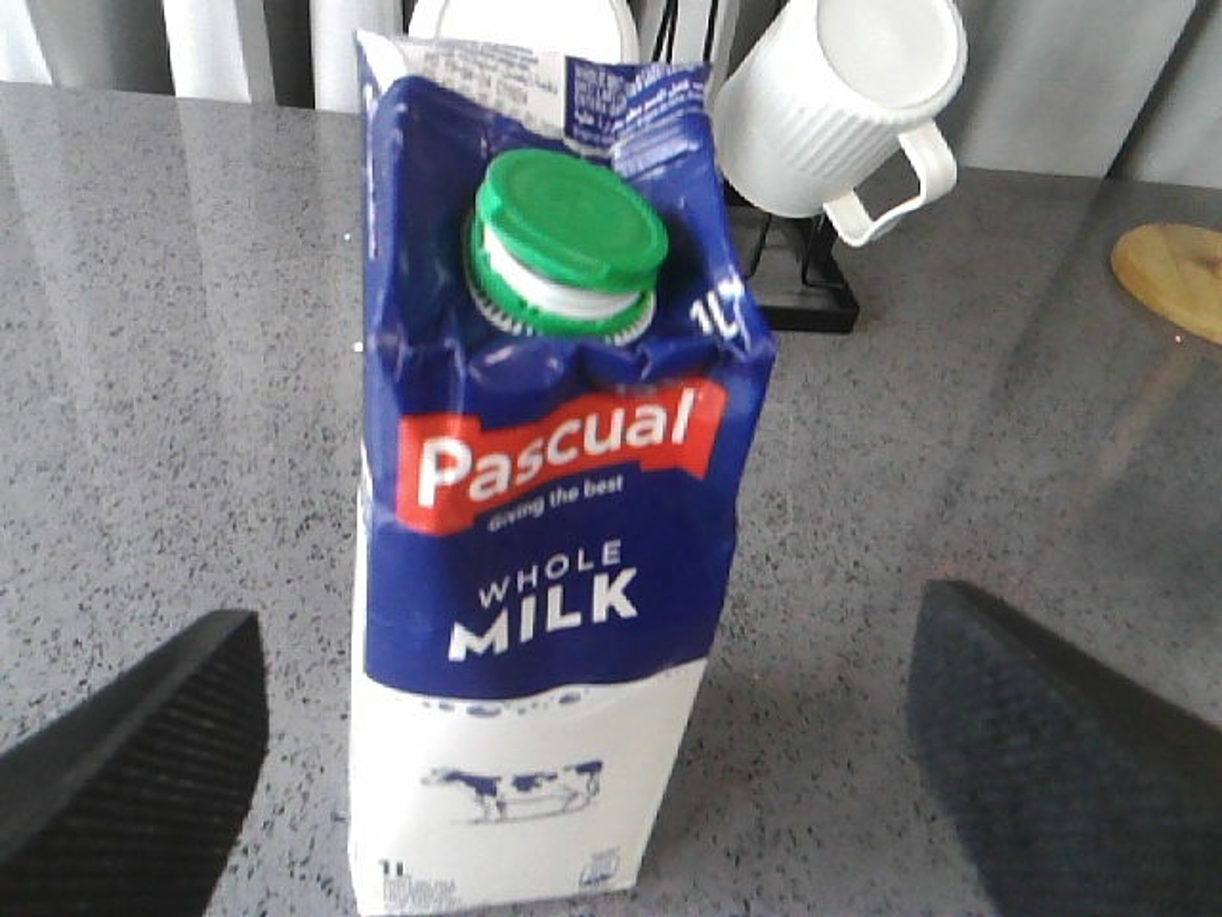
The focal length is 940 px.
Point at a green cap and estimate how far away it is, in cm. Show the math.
Pixel: (562, 211)
Edges: (479, 187), (666, 256)
Size in the image = sqrt((666 - 479)^2 + (256 - 187)^2) = 199 px
Actual size: about 3.0 cm
Depth = focal length * actual size / size in the image = 940 * 3.0 / 199 = 14.2 cm
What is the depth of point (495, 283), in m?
0.141
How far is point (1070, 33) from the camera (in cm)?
61.1
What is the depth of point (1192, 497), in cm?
42.6
